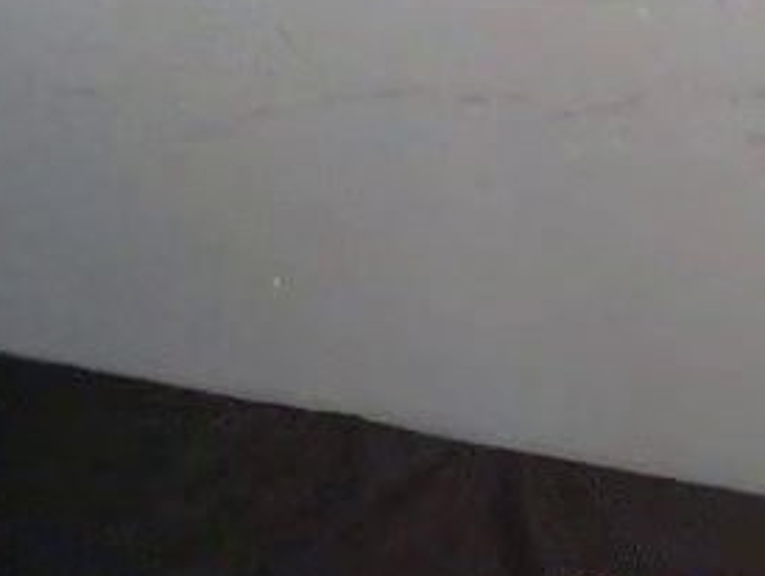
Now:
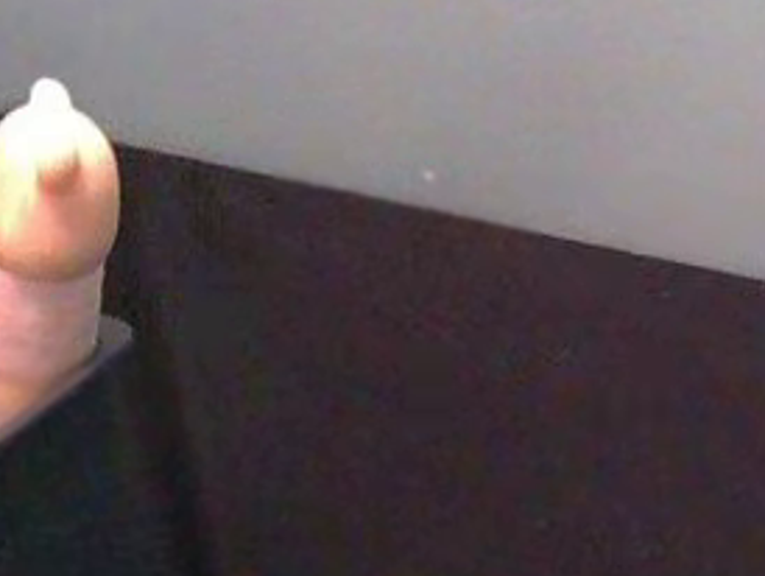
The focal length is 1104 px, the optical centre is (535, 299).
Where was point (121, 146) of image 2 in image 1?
[492, 451]
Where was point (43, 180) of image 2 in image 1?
moved
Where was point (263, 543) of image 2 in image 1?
out of view
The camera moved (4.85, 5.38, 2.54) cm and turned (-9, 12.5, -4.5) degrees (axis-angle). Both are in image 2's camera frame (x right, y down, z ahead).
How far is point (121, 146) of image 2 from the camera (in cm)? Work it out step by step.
Same point in image 1: (492, 451)
Lens distortion: small
With the camera's turn undone = (492, 451) rotated by (9, -12.5, 4.5) degrees = (241, 265)
Parallax in x = 241 - 121 = 120 px
Pixels from centre = 241 - 535 = -294 px
Depth = (focal length × move right - pixels from centre × move ahead) / parallax = (1104 × 4.85 - (-294) × 2.54) / 120 = (5354.4 - (-746.76)) / 120 = 6101.16 / 120 = 50.8 cm
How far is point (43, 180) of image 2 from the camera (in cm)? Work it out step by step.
Same point in image 1: it moved, so can't triangulate
Depth by eye ≈ 12.9 cm
